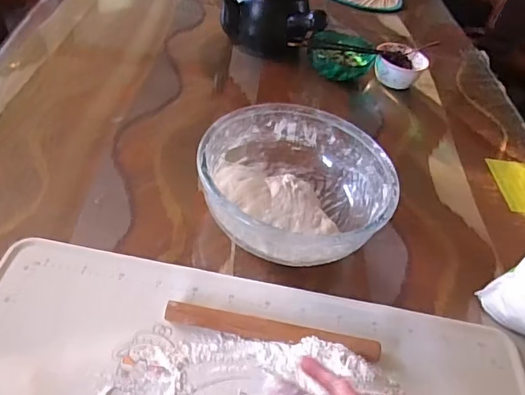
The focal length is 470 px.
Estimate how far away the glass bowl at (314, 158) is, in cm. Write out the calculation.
Edges: (199, 184), (399, 184)
Real size ≈ 30.5 cm
Size in pixels = 399 - 199 = 200 px
Depth = focal length × real size / size in pixels = 470 × 30.5 / 200 = 71.7 cm
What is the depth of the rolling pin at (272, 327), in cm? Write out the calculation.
Edges: (165, 310), (380, 352)
Real size ≈ 27.4 cm
Size in pixels = √((380 - 165)² + (352 - 310)²) = 219 px
Depth = focal length × real size / size in pixels = 470 × 27.4 / 219 = 58.8 cm
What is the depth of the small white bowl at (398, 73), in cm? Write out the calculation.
Edges: (374, 64), (429, 64)
Real size ≈ 13.1 cm
Size in pixels = 429 - 374 = 55 px
Depth = focal length × real size / size in pixels = 470 × 13.1 / 55 = 111.9 cm
